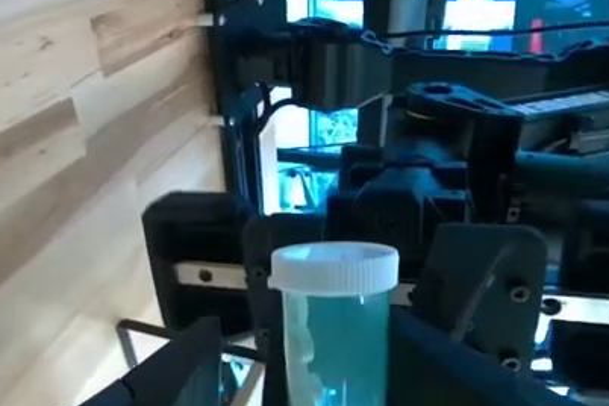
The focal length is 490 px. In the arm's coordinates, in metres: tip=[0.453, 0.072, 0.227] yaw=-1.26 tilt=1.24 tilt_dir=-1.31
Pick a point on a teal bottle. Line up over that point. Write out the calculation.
Teal bottle: at (331, 356)
Going straight down, the gripper lands: left of the image
Offset right in the image: about -0.010 m, after correcting for the viewing angle (in raw pixels, the point is right of the landing spot)
Offset up in the image: about 0.002 m
Image right, in the arm's axes = (cos(yaw), sin(yaw)) = (cos(-1.26), sin(-1.26)) = (0.306, -0.952)
Image up, in the arm's axes = (-sin(yaw), cos(yaw)) = (0.952, 0.306)
Move = offset right * image right + offset up * image up = -0.010 * (0.306, -0.952) + 0.002 * (0.952, 0.306) = (-0.001, 0.010) m
New position = tip + move = (0.453, 0.072) + (-0.001, 0.010) = (0.452, 0.082) m
Length of the move = sqrt((-0.001)^2 + 0.010^2) = 0.010 m
Lined up to begin with (within 0.02 m)? 0.010 < 0.02, so yes
